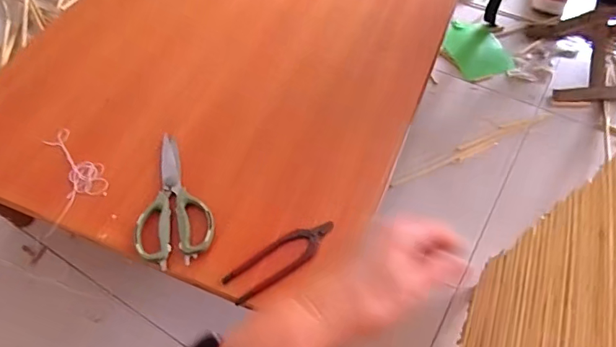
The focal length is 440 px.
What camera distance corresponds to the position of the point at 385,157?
0.648 m

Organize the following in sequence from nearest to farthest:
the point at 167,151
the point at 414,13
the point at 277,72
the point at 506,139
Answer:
the point at 167,151, the point at 277,72, the point at 414,13, the point at 506,139

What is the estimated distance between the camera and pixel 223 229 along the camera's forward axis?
0.579 metres

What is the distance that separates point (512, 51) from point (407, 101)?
0.551 m

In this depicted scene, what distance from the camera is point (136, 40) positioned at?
2.765 ft

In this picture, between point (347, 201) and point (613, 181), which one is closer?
point (613, 181)

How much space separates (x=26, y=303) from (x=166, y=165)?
40.5 cm

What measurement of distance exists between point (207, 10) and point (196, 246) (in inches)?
20.53

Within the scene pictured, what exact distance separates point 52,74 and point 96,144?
0.199 meters

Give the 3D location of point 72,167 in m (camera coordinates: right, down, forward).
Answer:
(-0.346, -0.009, 0.652)

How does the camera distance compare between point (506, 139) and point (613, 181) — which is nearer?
point (613, 181)

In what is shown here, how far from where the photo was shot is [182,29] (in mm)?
850

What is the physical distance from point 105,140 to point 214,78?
0.198 metres

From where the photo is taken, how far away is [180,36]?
0.837m

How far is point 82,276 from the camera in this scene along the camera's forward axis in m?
0.803

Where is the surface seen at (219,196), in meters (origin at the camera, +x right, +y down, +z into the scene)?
(-0.121, 0.032, 0.605)

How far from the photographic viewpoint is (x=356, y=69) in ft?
2.474

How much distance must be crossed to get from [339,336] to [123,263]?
0.641m

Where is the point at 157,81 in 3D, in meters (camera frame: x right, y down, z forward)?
(-0.254, -0.156, 0.752)

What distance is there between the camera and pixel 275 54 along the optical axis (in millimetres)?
767

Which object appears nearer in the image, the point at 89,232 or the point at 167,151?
the point at 89,232

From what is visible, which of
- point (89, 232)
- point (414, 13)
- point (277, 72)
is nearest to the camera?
point (89, 232)

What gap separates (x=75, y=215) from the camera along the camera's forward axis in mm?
607
